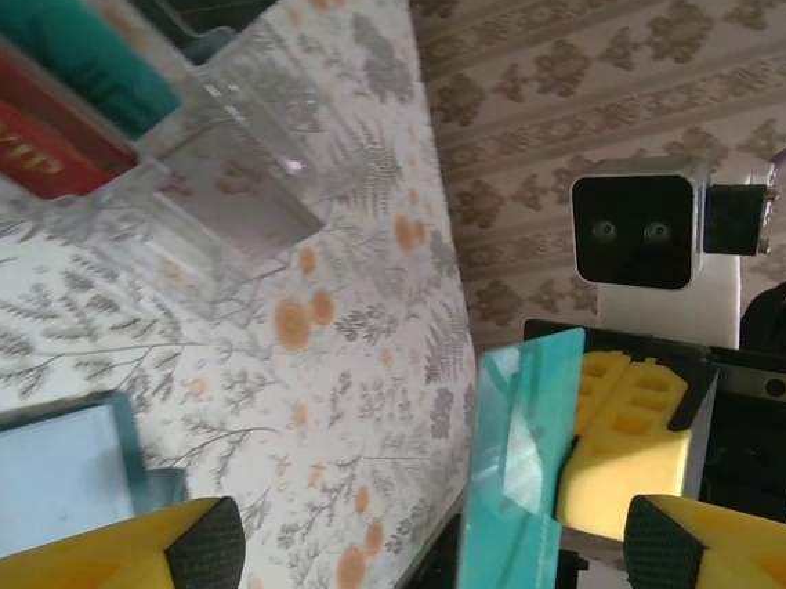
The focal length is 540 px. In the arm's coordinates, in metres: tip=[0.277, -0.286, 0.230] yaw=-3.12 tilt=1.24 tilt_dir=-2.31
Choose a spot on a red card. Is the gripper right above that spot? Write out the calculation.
Red card: pixel (18, 123)
Spot straight below the gripper: left of the picture
Gap right in the picture ≈ -0.006 m (measured parallel to the ground, though from here the point appears right of the landing spot)
Gap up in the picture ≈ 0.142 m
Picture right, in the arm's axes = (cos(yaw), sin(yaw)) = (cos(-3.12), sin(-3.12)) = (-1.000, -0.022)
Picture up, in the arm's axes = (-sin(yaw), cos(yaw)) = (0.022, -1.000)
Move = gap right × picture right + gap up × picture up = -0.006 × (-1.000, -0.022) + 0.142 × (0.022, -1.000) = (0.009, -0.142) m
Goal = tip + move = (0.277, -0.286) + (0.009, -0.142) = (0.286, -0.428) m
Distance to move = √(0.009² + (-0.142)²) = 0.142 m
Lined up (within 0.02 m)? 0.142 ≥ 0.02, so no
